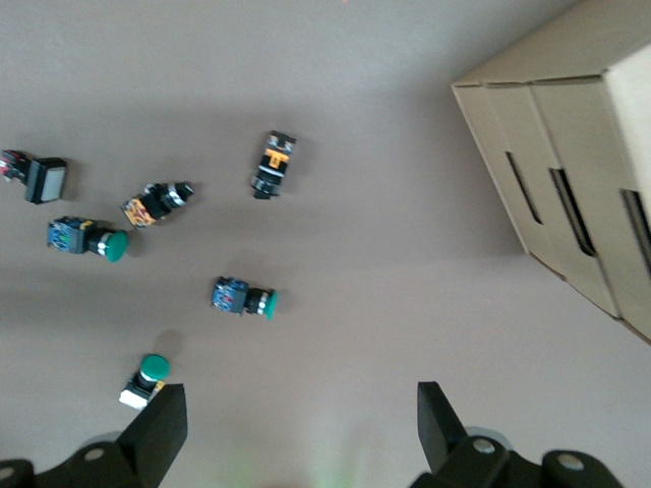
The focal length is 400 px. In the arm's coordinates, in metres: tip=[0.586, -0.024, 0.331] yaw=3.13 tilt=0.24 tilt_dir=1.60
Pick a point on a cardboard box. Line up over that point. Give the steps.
Cardboard box: at (556, 109)
Where the gripper would land: (313, 199)
Offset right in the image ≈ 0.168 m
Offset up in the image ≈ 0.106 m
Image right, in the arm's axes = (cos(yaw), sin(yaw)) = (cos(3.13), sin(3.13)) = (-1.000, 0.012)
Image up, in the arm's axes = (-sin(yaw), cos(yaw)) = (-0.012, -1.000)
Move = offset right × image right + offset up × image up = 0.168 × (-1.000, 0.012) + 0.106 × (-0.012, -1.000) = (-0.169, -0.104) m
Goal = tip + move = (0.586, -0.024) + (-0.169, -0.104) = (0.417, -0.128) m
Distance to move = √((-0.169)² + (-0.104)²) = 0.198 m
Lined up before moving (within 0.02 m)? 0.198 ≥ 0.02, so no
